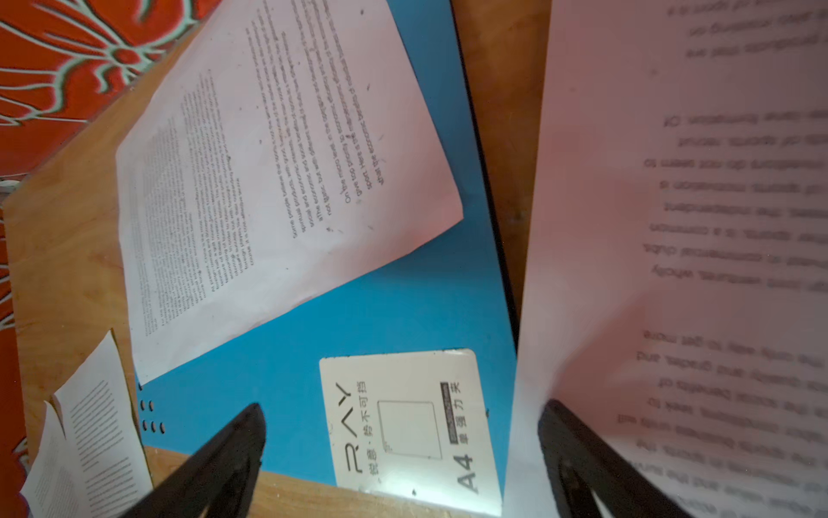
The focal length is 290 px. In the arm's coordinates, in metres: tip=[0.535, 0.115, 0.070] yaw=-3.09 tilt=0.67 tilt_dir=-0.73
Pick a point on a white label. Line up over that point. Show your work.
White label: pixel (403, 403)
Going straight down, the gripper lands at: (433, 382)
Gap right in the image ≈ -0.014 m
Gap up in the image ≈ -0.011 m
Image right, in the arm's axes = (cos(yaw), sin(yaw)) = (cos(-3.09), sin(-3.09)) = (-0.999, -0.052)
Image up, in the arm's axes = (-sin(yaw), cos(yaw)) = (0.052, -0.999)
Move = gap right × image right + gap up × image up = -0.014 × (-0.999, -0.052) + (-0.011) × (0.052, -0.999) = (0.013, 0.012) m
Target = tip + move = (0.535, 0.115) + (0.013, 0.012) = (0.548, 0.127) m
Length of the move = √(0.013² + 0.012²) = 0.018 m
Lined up before the move (within 0.02 m)? 0.018 < 0.02, so yes
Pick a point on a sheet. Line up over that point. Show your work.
Sheet: pixel (286, 180)
Going straight down, the gripper lands at: (433, 382)
Gap right in the image ≈ -0.087 m
Gap up in the image ≈ 0.086 m
Image right, in the arm's axes = (cos(yaw), sin(yaw)) = (cos(-3.09), sin(-3.09)) = (-0.999, -0.052)
Image up, in the arm's axes = (-sin(yaw), cos(yaw)) = (0.052, -0.999)
Move = gap right × image right + gap up × image up = -0.087 × (-0.999, -0.052) + 0.086 × (0.052, -0.999) = (0.091, -0.081) m
Target = tip + move = (0.535, 0.115) + (0.091, -0.081) = (0.626, 0.034) m
Length of the move = √(0.091² + (-0.081)²) = 0.122 m
Lined up before the move (within 0.02 m)? 0.122 ≥ 0.02, so no
